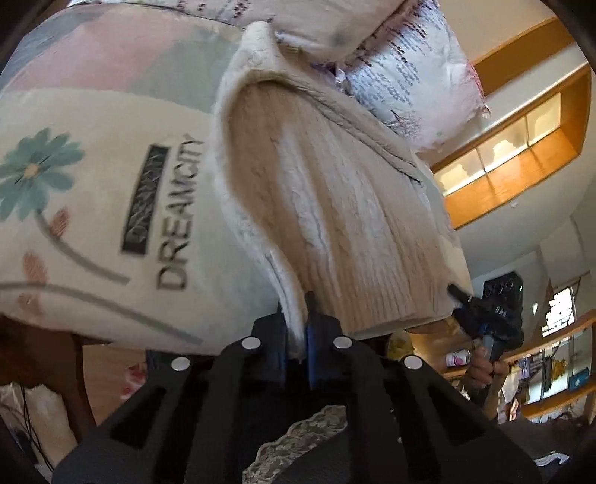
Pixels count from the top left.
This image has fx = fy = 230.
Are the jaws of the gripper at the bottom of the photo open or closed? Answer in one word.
Closed

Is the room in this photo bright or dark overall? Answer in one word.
Bright

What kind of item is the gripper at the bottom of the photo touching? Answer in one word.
Sweater

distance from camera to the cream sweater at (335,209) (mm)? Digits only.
176

